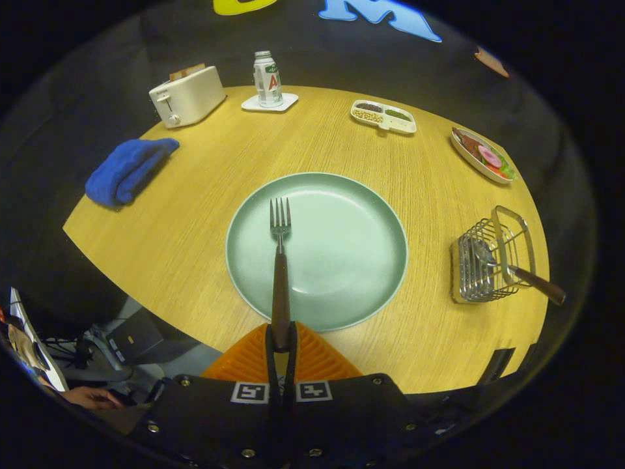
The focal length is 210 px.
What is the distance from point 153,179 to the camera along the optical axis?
1.024 ft

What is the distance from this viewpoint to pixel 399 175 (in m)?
0.316

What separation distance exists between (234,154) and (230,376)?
0.376 m

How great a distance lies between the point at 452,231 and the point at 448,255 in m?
0.045

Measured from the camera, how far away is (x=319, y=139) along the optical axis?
364 millimetres

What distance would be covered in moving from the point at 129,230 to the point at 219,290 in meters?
0.209

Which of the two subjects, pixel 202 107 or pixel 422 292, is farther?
pixel 202 107

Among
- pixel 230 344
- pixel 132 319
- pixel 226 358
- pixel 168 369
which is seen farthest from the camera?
pixel 168 369

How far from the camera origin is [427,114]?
49.8cm

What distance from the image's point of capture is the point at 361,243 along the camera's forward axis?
0.798 ft

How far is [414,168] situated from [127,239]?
496 millimetres

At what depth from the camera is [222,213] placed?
0.875 feet

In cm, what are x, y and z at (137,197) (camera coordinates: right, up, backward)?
(-31.4, 8.5, -28.9)

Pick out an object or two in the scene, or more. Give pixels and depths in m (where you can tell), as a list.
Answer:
- folded blue towel (129, 170): 0.252 m
- wire cutlery holder (484, 264)
- spoon (526, 277)
- white toaster (186, 96): 0.332 m
- fork (280, 260): 0.201 m
- bottle (267, 79)

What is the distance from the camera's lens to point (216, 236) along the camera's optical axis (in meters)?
0.249

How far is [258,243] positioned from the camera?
0.778ft

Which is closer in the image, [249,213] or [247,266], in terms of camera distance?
[247,266]

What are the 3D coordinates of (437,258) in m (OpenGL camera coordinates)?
(0.163, -0.032, -0.239)
